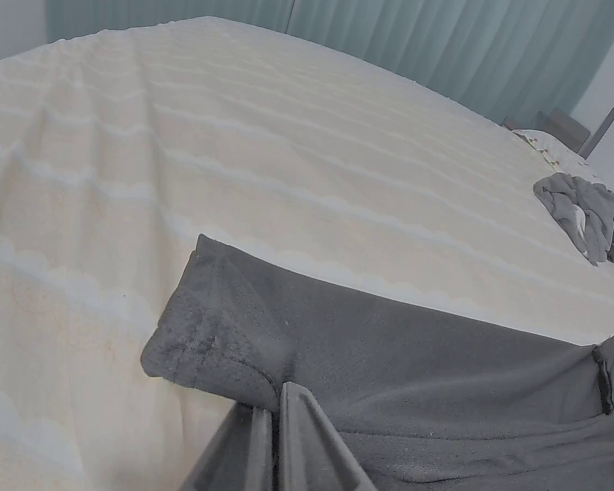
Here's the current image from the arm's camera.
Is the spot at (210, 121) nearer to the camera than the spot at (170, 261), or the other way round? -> the spot at (170, 261)
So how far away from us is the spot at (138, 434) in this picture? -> 9.3cm
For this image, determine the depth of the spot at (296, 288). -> 15.9cm
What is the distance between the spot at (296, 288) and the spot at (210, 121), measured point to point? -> 22.3cm
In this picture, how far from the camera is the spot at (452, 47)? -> 122.1cm
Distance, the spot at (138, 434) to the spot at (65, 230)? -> 13.0cm
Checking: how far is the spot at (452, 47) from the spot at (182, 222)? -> 169.2cm
